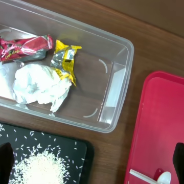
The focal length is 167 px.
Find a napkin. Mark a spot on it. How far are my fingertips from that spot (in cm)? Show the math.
Where the fingertips would meet: pixel (93, 151), depth: about 9.5 cm
Napkin: pixel (41, 87), depth: about 35.3 cm
Forward = object depth - fingertip depth = 35.3 - 9.5 = 25.8 cm
Right of the fingertips: about -11.4 cm
Down from the fingertips: about -4.5 cm
Total distance = sqrt(forward^2 + right^2 + down^2) = sqrt(25.8^2 + (-11.4)^2 + (-4.5)^2) = 28.6 cm
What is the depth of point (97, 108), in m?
0.397
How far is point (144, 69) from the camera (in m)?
0.434
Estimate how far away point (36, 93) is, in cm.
35.6
